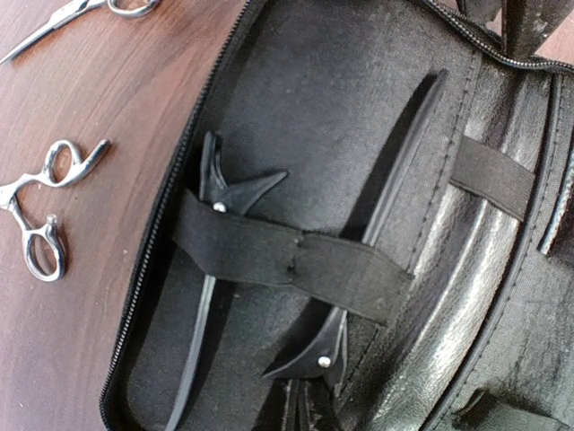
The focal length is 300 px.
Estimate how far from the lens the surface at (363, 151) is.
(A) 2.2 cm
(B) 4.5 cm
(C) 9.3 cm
C
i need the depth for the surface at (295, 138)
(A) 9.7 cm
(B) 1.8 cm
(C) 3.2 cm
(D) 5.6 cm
A
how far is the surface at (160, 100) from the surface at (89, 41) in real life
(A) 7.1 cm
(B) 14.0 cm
A
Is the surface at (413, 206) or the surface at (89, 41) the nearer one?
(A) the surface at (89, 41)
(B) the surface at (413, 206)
B
